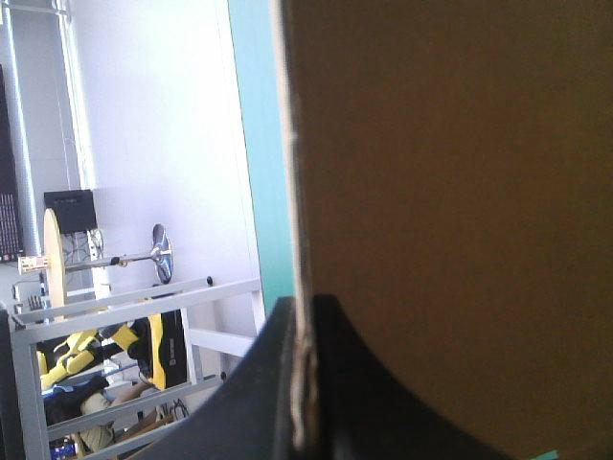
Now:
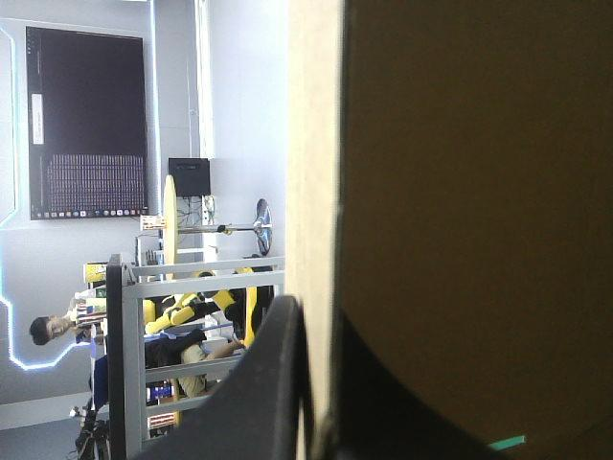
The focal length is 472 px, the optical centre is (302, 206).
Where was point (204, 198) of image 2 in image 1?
[90, 233]
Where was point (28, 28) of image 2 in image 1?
out of view
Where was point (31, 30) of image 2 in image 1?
out of view
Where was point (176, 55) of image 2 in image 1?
[43, 81]
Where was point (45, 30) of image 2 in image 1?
out of view
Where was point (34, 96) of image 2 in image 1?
out of view
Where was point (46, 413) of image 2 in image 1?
out of view
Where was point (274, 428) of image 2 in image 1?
on the gripper
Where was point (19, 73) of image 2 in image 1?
out of view
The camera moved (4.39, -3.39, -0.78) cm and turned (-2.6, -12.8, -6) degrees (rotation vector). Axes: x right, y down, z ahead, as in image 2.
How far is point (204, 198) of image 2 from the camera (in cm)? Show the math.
Same point in image 1: (90, 233)
Lens distortion: small
With the camera's turn undone = (90, 233) rotated by (2.6, 12.8, 6) degrees = (206, 195)
Disparity in y = 195 - 198 = -3 px, too small to triangulate
Depth: about 469.5 cm
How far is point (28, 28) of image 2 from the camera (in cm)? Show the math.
Same point in image 1: out of view, so can't triangulate
Depth: about 444.2 cm
